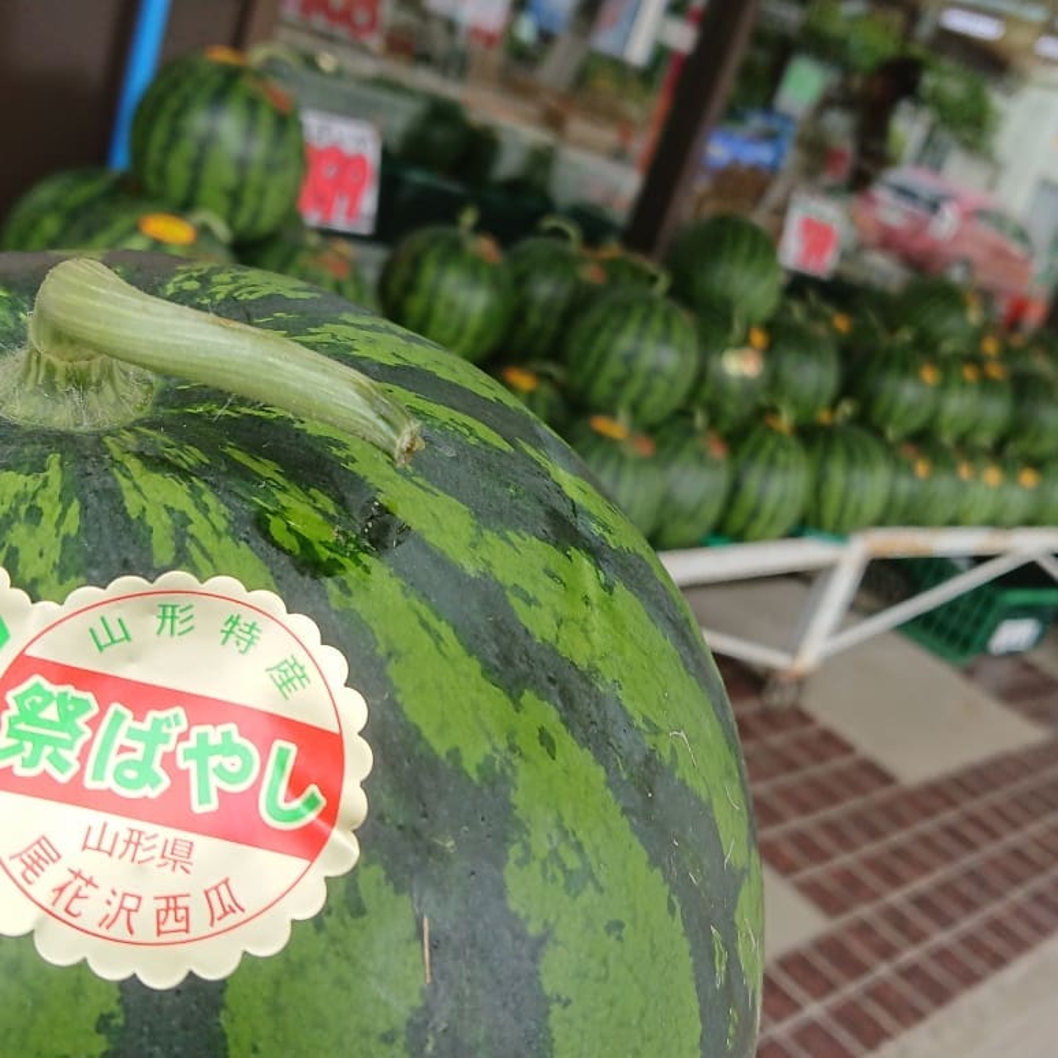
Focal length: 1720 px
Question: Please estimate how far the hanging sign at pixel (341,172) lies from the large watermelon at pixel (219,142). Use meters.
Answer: It comes to 0.58 m.

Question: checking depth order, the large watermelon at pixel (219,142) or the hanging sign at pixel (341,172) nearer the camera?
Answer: The large watermelon is nearer the lens.

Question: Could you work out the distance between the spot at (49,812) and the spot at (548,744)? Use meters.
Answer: Roughly 0.37 m in a straight line.

